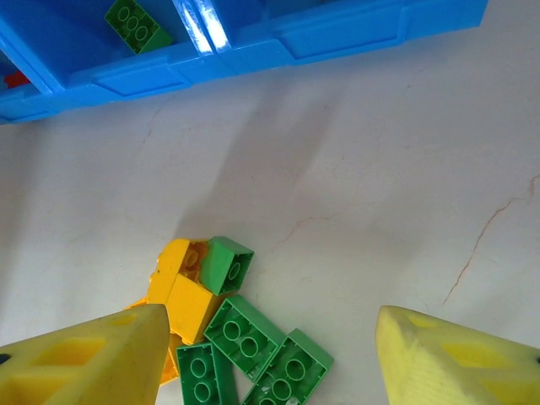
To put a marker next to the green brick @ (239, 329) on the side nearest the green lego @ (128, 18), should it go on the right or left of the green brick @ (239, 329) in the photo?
left
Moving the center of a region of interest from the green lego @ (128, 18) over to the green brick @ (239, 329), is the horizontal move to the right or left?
right
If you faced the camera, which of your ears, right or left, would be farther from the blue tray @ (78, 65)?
left
